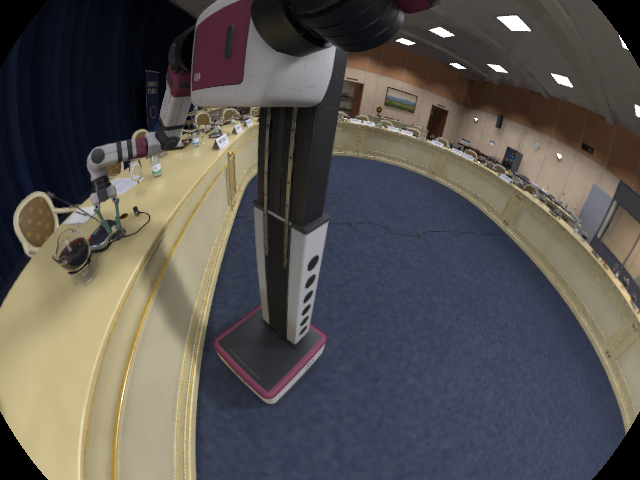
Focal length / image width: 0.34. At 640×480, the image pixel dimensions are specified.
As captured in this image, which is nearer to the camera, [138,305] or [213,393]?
[138,305]

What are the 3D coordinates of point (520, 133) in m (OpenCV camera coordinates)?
(7.995, -4.247, 5.343)

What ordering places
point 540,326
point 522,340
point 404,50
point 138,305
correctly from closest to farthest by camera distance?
point 138,305 < point 522,340 < point 540,326 < point 404,50

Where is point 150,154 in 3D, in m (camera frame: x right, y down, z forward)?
(-0.510, -0.257, 0.484)

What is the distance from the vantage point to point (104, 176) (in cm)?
39.3

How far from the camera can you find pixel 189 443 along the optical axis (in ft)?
1.75

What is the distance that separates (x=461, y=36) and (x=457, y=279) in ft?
23.49

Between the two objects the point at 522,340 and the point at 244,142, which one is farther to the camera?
the point at 244,142

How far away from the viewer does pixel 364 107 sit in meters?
8.13

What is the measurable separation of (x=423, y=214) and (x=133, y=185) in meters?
3.05

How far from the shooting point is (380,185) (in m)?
3.31

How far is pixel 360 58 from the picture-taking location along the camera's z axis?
6719 millimetres

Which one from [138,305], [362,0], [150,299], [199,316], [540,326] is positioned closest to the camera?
[362,0]

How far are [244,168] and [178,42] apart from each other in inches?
95.84

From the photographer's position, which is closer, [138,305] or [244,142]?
[138,305]

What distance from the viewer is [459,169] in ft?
12.12

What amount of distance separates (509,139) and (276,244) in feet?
34.43

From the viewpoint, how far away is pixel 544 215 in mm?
2011

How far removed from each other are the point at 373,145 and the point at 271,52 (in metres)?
4.77

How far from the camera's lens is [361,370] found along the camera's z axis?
1051 millimetres

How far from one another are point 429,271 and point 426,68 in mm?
10413

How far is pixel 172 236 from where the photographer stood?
0.78m

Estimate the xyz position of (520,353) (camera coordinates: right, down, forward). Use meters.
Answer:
(1.647, 0.932, 1.078)
